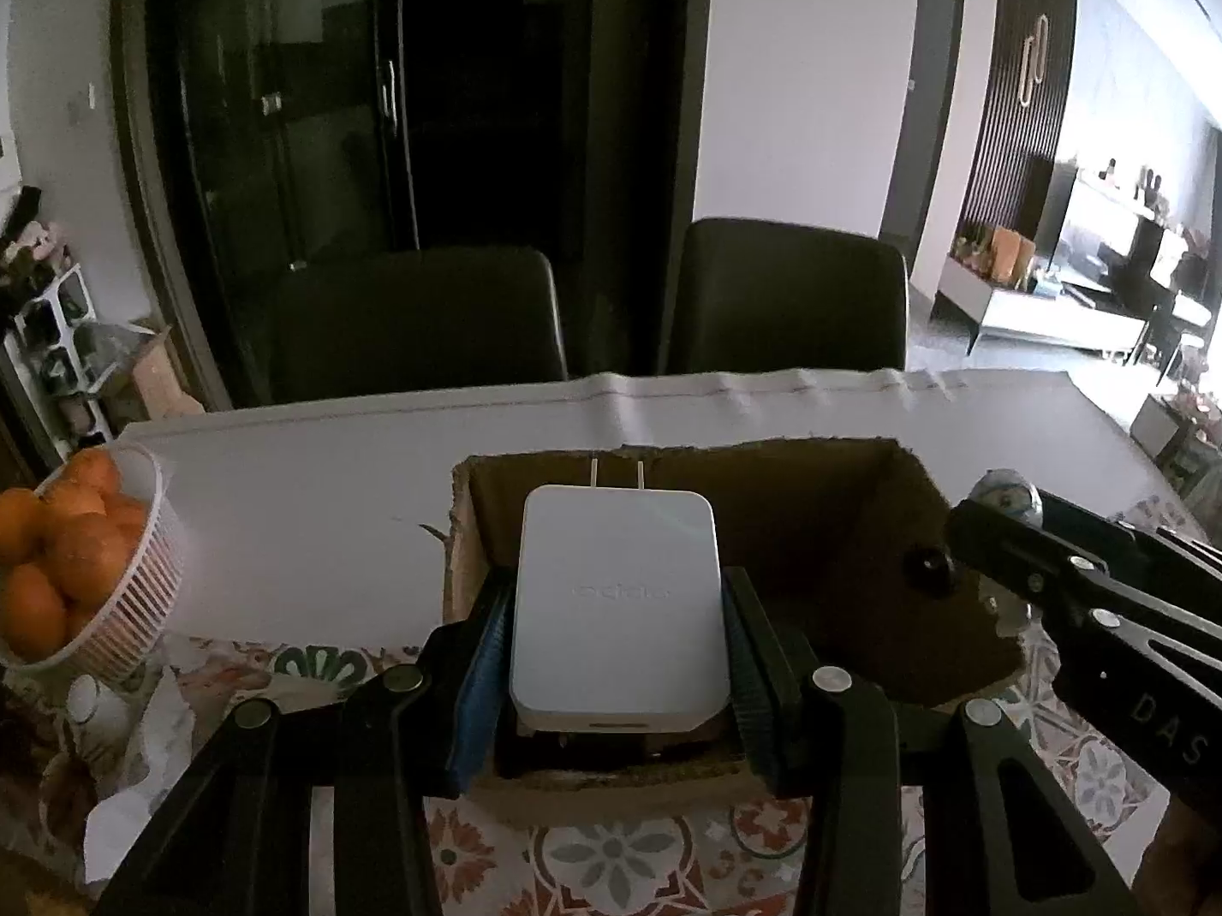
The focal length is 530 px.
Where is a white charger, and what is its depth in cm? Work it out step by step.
Pixel: (619, 636)
Edge pixels: (515, 597), (721, 597)
Size in the image = 721 - 515 = 206 px
Actual size: about 4.2 cm
Distance = focal length * actual size / size in the image = 530 * 4.2 / 206 = 10.8 cm
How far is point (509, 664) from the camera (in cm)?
9.5
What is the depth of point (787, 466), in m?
0.257
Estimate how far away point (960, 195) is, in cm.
204.5
